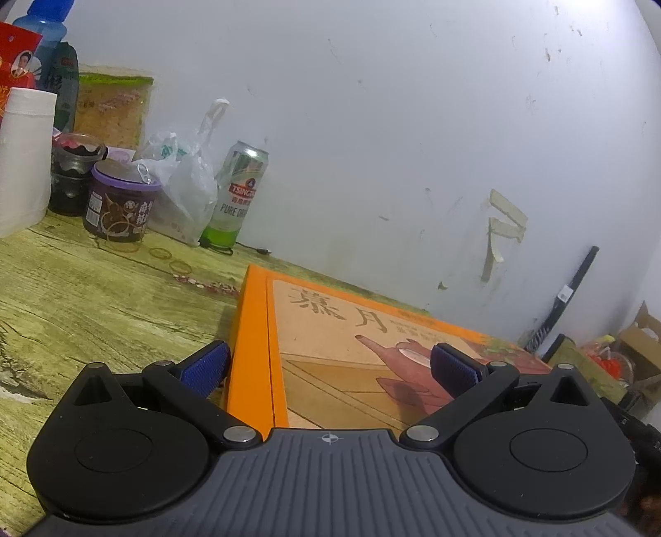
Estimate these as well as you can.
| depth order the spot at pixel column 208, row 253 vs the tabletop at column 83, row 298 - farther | The spot at pixel column 208, row 253 |
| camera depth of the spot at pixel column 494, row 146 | 0.570 m |
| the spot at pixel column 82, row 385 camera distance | 0.067 m |
